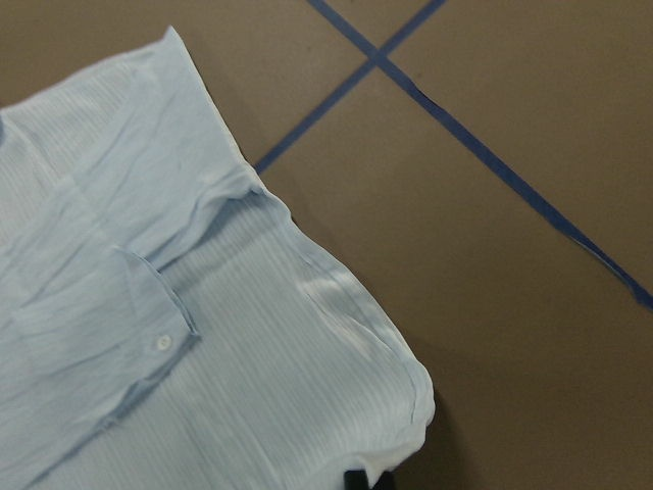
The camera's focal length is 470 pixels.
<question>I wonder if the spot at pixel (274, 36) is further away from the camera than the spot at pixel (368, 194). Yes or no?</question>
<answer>yes</answer>
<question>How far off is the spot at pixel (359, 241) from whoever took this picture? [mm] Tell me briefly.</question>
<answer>Looks like 352 millimetres.</answer>
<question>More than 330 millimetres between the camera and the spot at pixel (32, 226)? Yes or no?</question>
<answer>yes</answer>
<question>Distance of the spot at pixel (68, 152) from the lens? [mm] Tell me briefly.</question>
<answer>Depth: 449 millimetres.</answer>
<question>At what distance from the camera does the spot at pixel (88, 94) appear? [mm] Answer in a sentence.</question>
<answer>The camera is 460 millimetres from the spot at pixel (88, 94).</answer>
